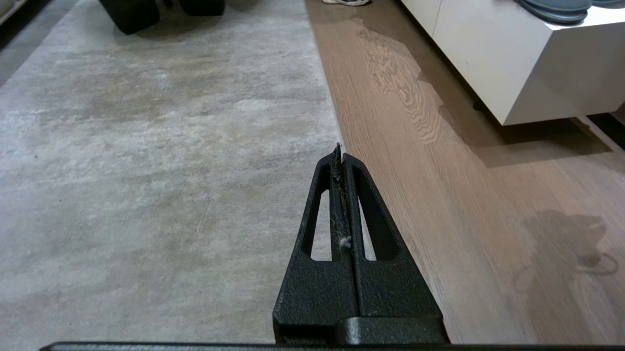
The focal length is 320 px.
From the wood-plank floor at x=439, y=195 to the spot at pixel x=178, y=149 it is 34 inches.
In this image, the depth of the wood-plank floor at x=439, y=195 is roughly 36 inches.
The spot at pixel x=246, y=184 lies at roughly 38 inches from the camera.
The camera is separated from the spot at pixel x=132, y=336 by 26 inches.
